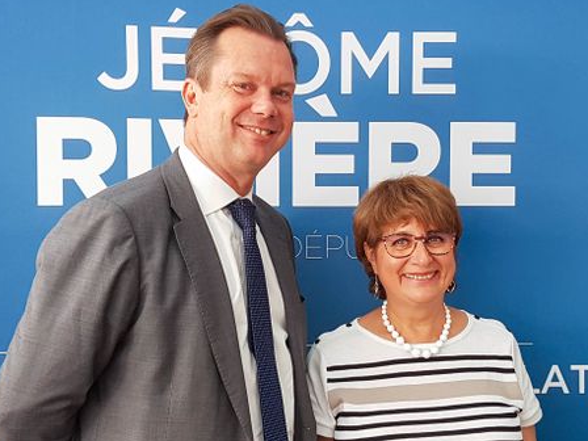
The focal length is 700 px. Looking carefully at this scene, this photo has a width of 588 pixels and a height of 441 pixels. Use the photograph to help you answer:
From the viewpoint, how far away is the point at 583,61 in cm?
187

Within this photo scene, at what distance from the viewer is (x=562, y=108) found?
187 centimetres

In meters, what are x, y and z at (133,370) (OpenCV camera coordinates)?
(-0.27, 0.25, 1.16)

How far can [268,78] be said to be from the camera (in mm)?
1298

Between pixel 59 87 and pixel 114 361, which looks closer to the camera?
pixel 114 361

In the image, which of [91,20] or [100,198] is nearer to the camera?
[100,198]

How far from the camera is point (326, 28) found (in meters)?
1.78

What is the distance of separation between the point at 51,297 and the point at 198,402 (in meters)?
0.30

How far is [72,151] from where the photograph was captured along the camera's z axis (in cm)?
169

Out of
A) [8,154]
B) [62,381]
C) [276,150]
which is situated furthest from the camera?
[8,154]

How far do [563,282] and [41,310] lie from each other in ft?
4.42

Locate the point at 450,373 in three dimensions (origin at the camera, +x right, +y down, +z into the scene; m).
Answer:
(0.32, 0.31, 1.43)

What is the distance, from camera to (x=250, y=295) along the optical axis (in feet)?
4.21

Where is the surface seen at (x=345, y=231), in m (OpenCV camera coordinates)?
(0.13, 0.03, 1.81)

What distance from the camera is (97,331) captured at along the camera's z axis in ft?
3.63

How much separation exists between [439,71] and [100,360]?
45.0 inches

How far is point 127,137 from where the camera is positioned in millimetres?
1712

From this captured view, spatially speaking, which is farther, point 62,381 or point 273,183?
point 273,183

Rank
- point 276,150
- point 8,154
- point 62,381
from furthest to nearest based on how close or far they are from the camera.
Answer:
point 8,154 > point 276,150 > point 62,381

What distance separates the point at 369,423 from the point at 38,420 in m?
0.63

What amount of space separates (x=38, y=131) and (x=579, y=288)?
4.70 ft

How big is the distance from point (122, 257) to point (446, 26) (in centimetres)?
111

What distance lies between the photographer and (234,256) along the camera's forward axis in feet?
4.30
